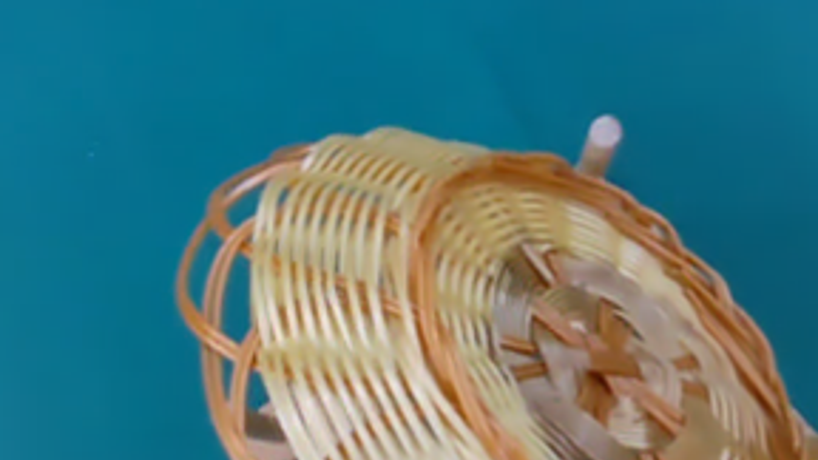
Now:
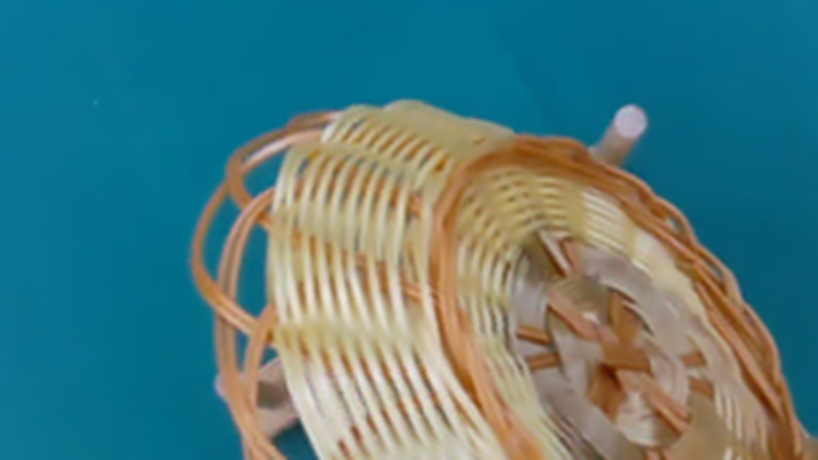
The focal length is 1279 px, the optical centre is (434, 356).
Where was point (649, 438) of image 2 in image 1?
[642, 441]
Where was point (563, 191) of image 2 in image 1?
[546, 205]
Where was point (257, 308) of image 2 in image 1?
[240, 333]
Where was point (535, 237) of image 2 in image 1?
[517, 250]
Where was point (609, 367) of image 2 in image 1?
[597, 373]
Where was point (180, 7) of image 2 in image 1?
[167, 55]
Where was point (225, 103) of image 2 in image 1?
[216, 145]
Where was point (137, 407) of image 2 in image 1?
[146, 449]
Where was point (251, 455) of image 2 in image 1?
out of view
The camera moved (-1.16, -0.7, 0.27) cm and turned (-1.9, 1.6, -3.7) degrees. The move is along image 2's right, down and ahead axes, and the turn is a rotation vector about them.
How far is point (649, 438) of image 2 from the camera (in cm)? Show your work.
In image 1: (642, 441)
Lens distortion: small
Without the rotation = (642, 441) rotated by (1.9, -1.6, 3.7) degrees = (601, 410)
Disparity in x = 601 - 649 = -48 px
Pixels from centre = 601 - 434 = 167 px
Depth = (focal length × move right - pixels from centre × move ahead) / disparity = (1279 × (-1.16) - 167 × 0.27) / (-48) = (-1483.64 - 45.09) / (-48) = -1528.73 / (-48) = 31.8 cm
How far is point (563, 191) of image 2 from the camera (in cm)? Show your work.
In image 1: (546, 205)
Lens distortion: small
Without the rotation = (546, 205) rotated by (1.9, -1.6, 3.7) degrees = (521, 169)
Disparity in x = 521 - 563 = -42 px
Pixels from centre = 521 - 434 = 87 px
Depth = (focal length × move right - pixels from centre × move ahead) / disparity = (1279 × (-1.16) - 87 × 0.27) / (-42) = (-1483.64 - 23.49) / (-42) = -1507.13 / (-42) = 35.9 cm
